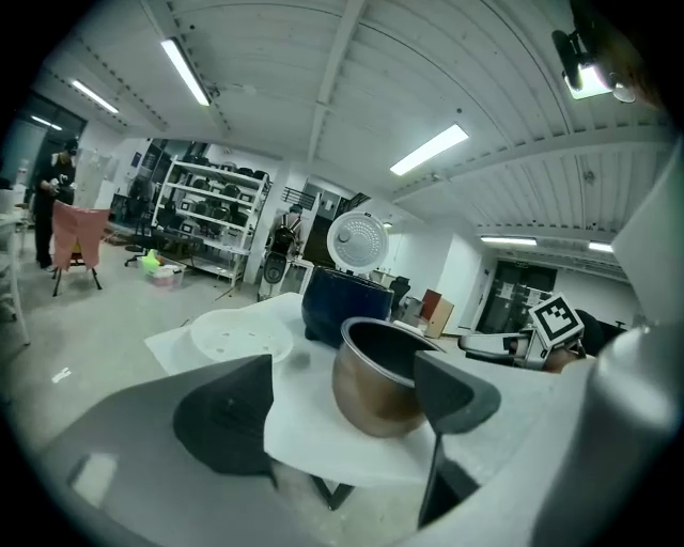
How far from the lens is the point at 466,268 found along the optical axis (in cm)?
338.4

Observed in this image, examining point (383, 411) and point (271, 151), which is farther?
point (271, 151)

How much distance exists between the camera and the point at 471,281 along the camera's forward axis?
353.3 centimetres

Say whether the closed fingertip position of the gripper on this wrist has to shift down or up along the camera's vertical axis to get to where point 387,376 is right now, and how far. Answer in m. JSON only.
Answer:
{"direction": "down", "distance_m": 0.077}

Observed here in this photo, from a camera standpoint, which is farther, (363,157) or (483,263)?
(483,263)

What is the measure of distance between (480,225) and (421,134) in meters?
2.759

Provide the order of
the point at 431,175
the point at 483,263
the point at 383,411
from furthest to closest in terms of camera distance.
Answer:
the point at 483,263, the point at 431,175, the point at 383,411

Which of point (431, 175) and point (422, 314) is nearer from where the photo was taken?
point (431, 175)

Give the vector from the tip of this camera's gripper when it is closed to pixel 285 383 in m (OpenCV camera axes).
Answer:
(-0.118, 0.150, 0.153)

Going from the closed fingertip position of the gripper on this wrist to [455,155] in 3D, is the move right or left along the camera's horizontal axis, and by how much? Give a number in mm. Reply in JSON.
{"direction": "right", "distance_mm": 1506}

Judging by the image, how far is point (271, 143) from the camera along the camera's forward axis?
2553mm

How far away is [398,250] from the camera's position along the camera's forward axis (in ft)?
15.666

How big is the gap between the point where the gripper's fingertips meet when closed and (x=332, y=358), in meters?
0.333

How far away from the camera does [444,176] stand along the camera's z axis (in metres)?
1.909

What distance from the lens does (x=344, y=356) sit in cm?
23.8

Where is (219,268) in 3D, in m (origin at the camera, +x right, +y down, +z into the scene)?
(-2.213, -0.126, 2.464)

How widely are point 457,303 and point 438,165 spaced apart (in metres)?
3.180

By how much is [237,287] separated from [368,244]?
265.0 centimetres

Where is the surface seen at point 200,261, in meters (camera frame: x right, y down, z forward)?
(-2.640, -0.268, 2.392)

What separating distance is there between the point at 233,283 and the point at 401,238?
14.813 feet

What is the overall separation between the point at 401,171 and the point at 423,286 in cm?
257.1

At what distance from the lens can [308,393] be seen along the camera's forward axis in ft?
0.842

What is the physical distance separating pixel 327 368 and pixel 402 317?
10.920ft

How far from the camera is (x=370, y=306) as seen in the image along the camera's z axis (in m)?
0.428

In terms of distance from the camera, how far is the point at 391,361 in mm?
349

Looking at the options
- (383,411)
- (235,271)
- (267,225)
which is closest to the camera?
(383,411)

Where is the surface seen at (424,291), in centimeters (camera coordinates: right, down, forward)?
(185.7, 35.4, 346.9)
